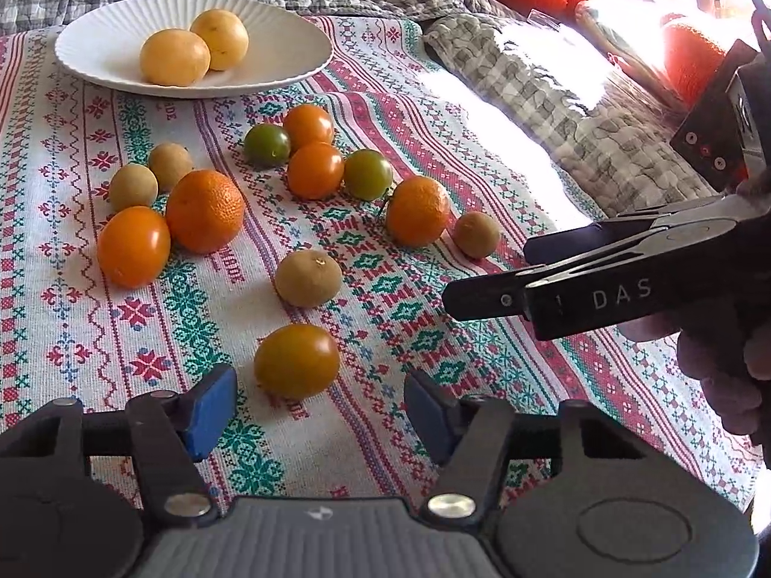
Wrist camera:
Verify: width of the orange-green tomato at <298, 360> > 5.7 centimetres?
No.
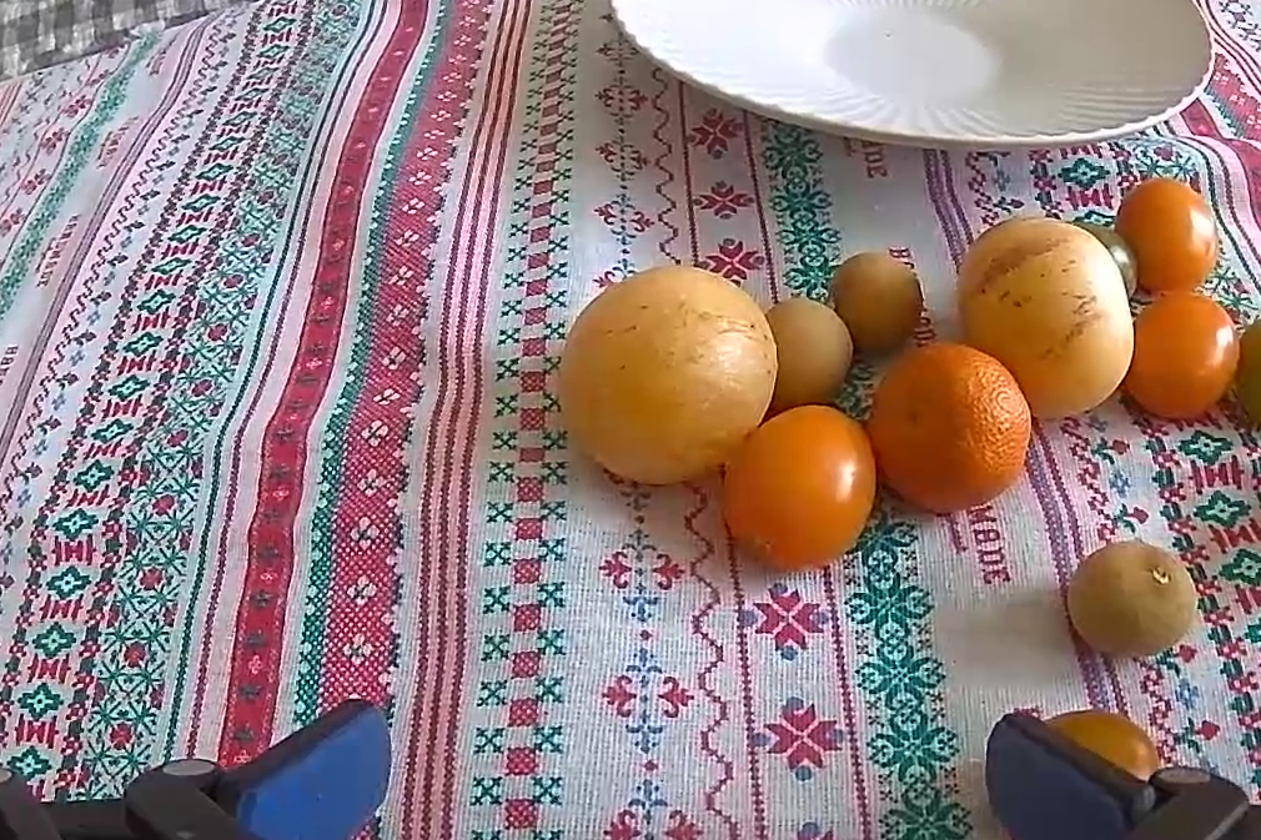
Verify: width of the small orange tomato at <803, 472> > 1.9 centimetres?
Yes.
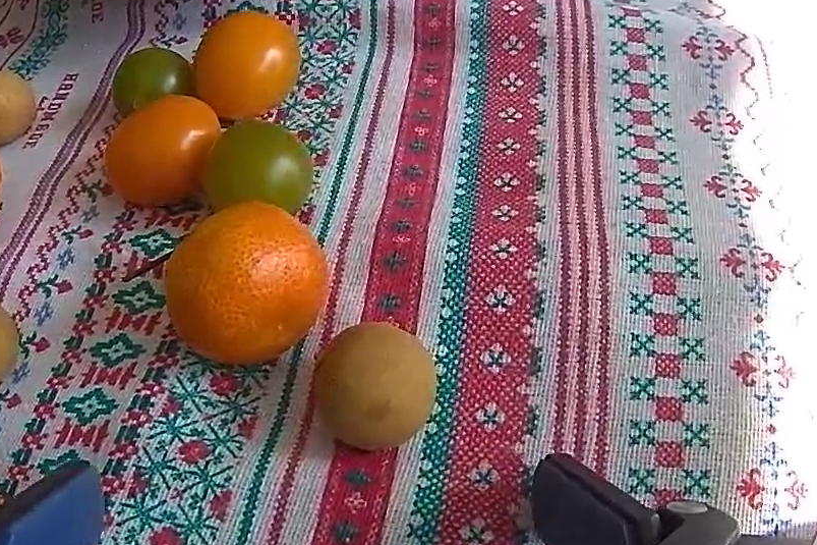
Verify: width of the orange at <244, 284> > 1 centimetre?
Yes.
